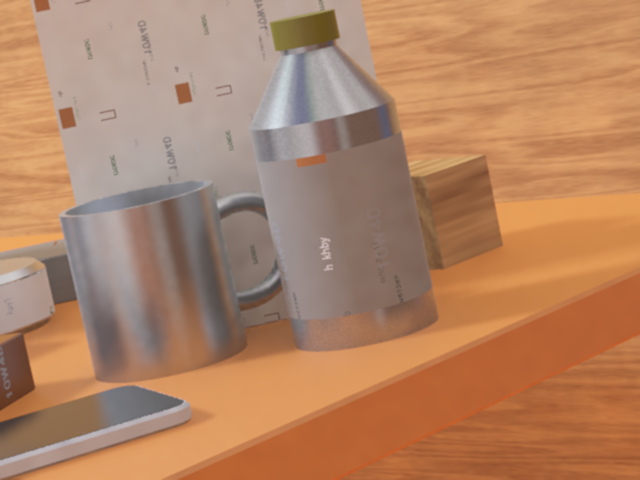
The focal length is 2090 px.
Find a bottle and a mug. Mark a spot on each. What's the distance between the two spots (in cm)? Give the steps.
Bottle: pixel (338, 195), depth ≈ 91.8 cm
Mug: pixel (160, 279), depth ≈ 94.5 cm
Difference across the image ≈ 8.9 cm
Depth difference = 94.5 - 91.8 = 2.7 cm
Distance = √(difference across the image² + depth difference²) = √(8.9² + 2.7²) = 9.3 cm
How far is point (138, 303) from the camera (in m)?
0.947
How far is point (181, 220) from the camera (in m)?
0.948
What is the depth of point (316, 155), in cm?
91.6
